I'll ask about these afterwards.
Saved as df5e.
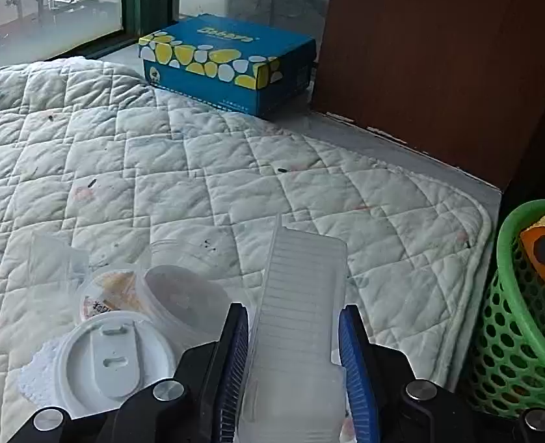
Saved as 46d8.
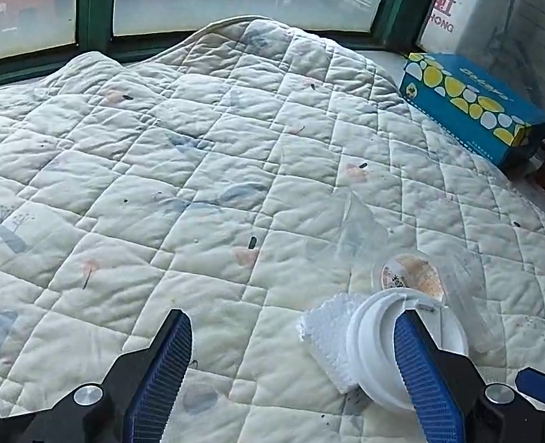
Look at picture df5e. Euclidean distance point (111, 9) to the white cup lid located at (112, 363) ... 0.753 metres
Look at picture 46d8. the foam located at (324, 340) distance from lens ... 0.254 metres
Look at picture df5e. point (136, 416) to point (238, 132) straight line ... 0.452 metres
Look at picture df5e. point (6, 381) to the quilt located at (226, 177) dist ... 0.297 metres
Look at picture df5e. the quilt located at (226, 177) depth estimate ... 0.427 metres
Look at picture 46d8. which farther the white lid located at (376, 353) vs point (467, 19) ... point (467, 19)
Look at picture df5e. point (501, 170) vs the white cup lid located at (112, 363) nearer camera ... the white cup lid located at (112, 363)
